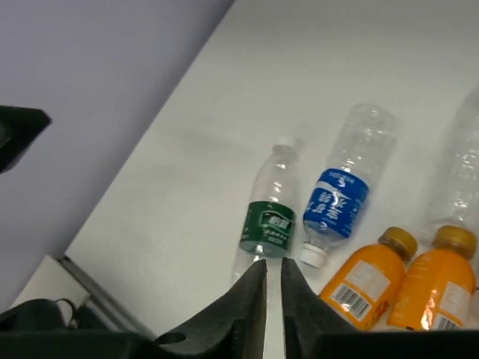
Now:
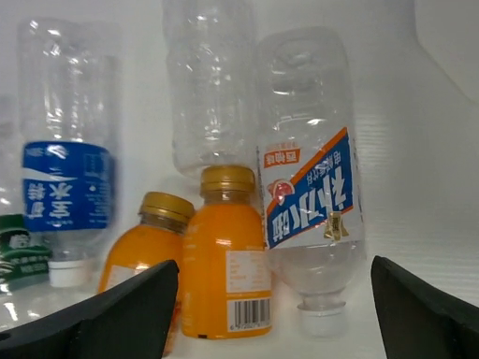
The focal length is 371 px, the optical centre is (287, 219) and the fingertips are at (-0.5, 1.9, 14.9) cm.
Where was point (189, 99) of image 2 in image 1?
[450, 179]
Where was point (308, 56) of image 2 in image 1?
out of view
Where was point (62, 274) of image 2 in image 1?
[310, 254]
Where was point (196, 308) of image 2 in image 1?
[411, 309]
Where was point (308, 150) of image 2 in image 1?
out of view
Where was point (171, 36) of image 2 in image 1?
[458, 139]
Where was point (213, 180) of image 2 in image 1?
[448, 235]
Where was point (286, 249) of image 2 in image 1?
out of view
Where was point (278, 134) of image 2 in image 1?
out of view
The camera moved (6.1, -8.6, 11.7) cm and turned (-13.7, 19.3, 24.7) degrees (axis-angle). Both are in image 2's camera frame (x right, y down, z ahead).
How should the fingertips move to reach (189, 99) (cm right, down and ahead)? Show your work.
Same point in image 1: (450, 179)
Lens distortion: small
Corrected for the turn = (450, 179) rotated by (13.7, -19.3, -24.7) degrees = (275, 54)
Parallax in x = 275 - 189 = 86 px
Pixels from centre = 275 - 287 = -12 px
Depth = (focal length × move right - pixels from centre × move ahead) / parallax = (371 × 6.1 - (-12) × 11.7) / 86 = (2263.1 - (-140.4)) / 86 = 2403.5 / 86 = 27.9 cm
Right of the camera = (x - centre x) × depth / focal length = (189 - 287) × 27.9 / 371 = -7.4 cm
Down from the camera = (y - centre y) × depth / focal length = (99 - 219) × 27.9 / 371 = -9.0 cm
From the fingertips = (right, down, depth) - fingertips = (-7.4, -9.0, 27.9) - (-0.5, 1.9, 14.9) = (-6.9, -10.9, 13.0) cm
Is that point where the fingertips would close? no
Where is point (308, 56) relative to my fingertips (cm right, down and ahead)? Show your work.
Same point in image 1: out of view, so can't triangulate
Depth ≈ 27.6 cm
Right of the camera = (x - centre x) × depth / focal length = (308 - 287) × 27.6 / 371 = 1.6 cm
Down from the camera = (y - centre y) × depth / focal length = (56 - 219) × 27.6 / 371 = -12.1 cm
From the fingertips = (right, down, depth) - fingertips = (1.6, -12.1, 27.6) - (-0.5, 1.9, 14.9) = (2.1, -14.0, 12.7) cm
Is that point where the fingertips would close? no
